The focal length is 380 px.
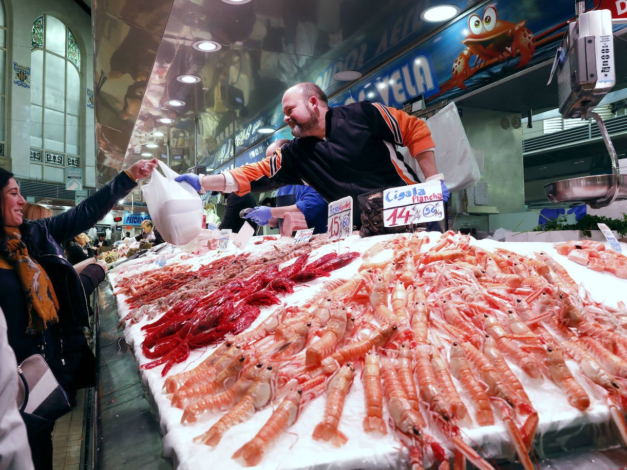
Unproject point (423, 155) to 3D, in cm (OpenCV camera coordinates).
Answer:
(87, -63, 304)

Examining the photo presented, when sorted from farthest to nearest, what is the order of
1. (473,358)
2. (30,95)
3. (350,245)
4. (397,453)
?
(30,95) → (350,245) → (473,358) → (397,453)

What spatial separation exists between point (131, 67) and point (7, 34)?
53.0 ft

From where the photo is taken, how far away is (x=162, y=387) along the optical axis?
48.1 inches

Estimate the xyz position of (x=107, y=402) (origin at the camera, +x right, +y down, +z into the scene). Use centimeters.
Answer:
(-72, 58, 129)

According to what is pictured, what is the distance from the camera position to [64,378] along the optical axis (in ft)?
6.45

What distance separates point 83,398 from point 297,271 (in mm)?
3555

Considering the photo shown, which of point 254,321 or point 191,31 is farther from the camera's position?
point 191,31

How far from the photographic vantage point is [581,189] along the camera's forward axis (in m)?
2.25

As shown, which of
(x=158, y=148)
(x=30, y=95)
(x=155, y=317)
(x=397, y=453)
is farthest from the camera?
(x=30, y=95)

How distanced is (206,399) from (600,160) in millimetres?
9319

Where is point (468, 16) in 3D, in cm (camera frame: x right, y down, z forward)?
(160, -226, 400)

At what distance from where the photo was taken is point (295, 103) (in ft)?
10.4

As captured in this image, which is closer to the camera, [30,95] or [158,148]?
[158,148]

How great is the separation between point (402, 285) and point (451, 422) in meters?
0.80

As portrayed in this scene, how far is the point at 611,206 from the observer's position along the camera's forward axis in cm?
268

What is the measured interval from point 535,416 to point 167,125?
744 cm

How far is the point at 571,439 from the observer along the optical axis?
0.92 m

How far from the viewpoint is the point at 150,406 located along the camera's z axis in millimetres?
1216

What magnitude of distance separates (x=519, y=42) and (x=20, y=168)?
61.4 ft

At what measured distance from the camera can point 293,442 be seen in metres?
0.89

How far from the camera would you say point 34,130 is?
17.7m
